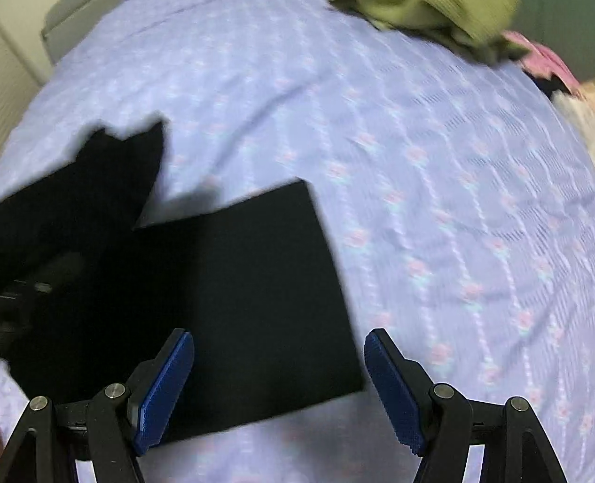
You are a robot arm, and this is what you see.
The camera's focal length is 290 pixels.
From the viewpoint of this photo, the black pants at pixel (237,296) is 0.274 metres away.
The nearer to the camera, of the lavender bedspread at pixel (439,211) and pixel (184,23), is the lavender bedspread at pixel (439,211).
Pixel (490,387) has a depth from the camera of 0.208 metres.
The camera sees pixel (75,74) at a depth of 0.719 metres.
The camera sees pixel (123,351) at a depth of 0.258 metres.
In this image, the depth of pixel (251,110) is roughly 0.388 metres.
